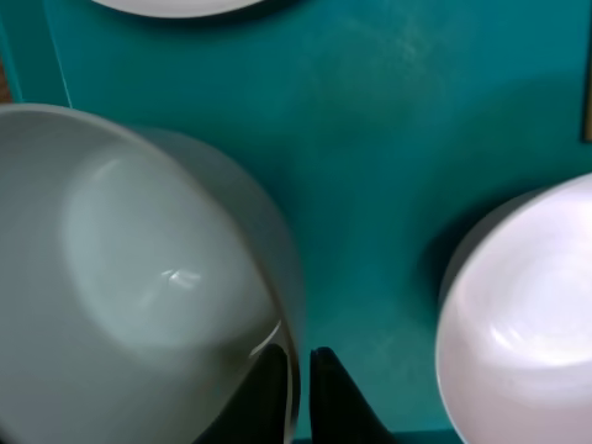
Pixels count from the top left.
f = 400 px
Operator: What is the true 3D distance from the small white bowl at (90, 271) to point (188, 285)?
Robot: 1.4 inches
Operator: What is the true 3D distance from point (276, 189) to point (359, 213)?
Robot: 1.5 inches
Operator: What is the true 3D distance from point (461, 115) to point (15, 267)?
Robot: 6.7 inches
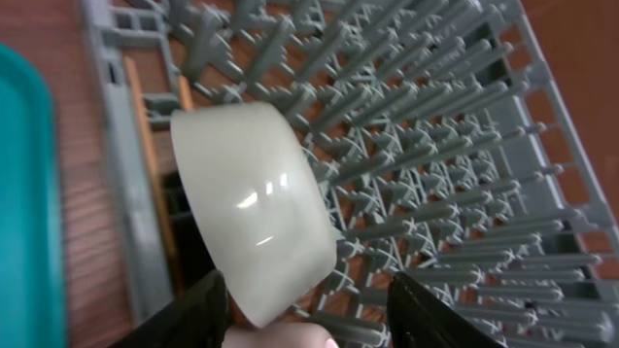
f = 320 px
Operator: What is the true 3D distance from point (240, 17) to point (150, 167)?
Robot: 6.7 inches
Operator: What is the true 3D distance from point (185, 325) to point (70, 184)?
Robot: 7.7 inches
Operator: What is the true 3D distance from point (509, 209) to point (242, 62)?
Robot: 14.7 inches
